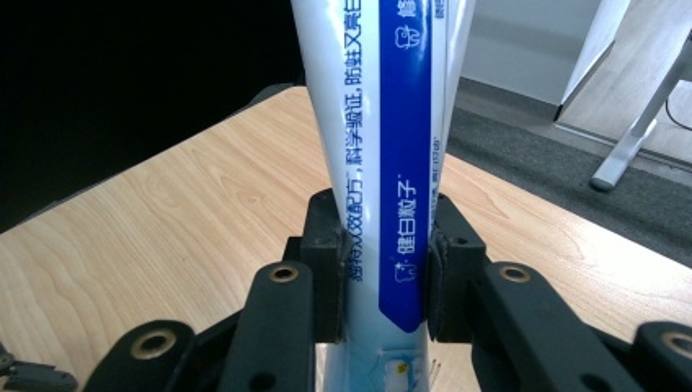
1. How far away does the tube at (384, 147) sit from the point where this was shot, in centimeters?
7.3cm.
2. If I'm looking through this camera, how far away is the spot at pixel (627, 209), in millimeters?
1092mm.
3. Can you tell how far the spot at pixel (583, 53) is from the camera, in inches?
50.8in.
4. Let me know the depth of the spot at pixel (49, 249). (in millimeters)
359mm.
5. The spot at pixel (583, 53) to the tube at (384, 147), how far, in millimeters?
1580mm.
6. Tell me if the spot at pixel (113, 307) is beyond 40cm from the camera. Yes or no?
No.
